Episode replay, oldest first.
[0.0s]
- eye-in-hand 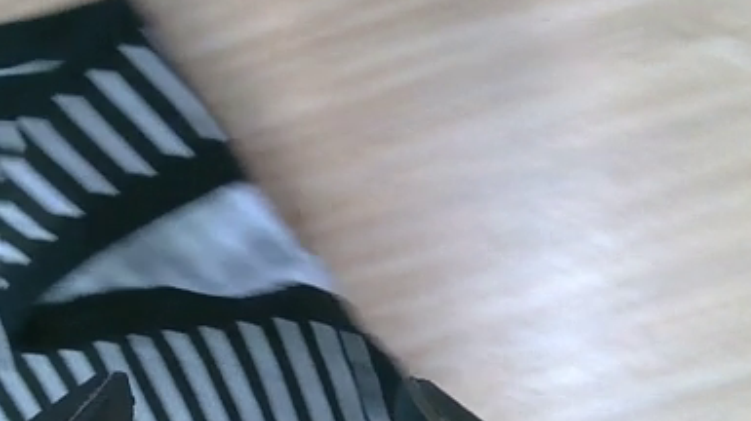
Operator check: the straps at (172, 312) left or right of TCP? Left.
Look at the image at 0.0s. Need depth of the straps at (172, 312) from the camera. Approximately 19.8 cm.
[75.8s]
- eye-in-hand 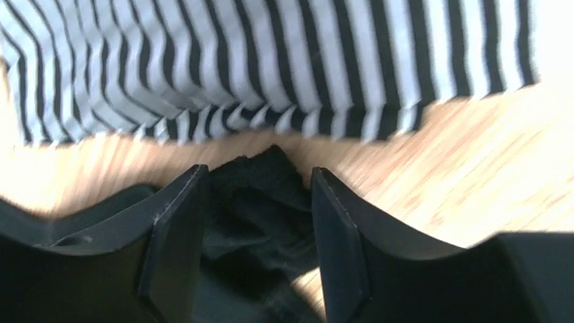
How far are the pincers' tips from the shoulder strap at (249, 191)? Approximately 1.6 cm.
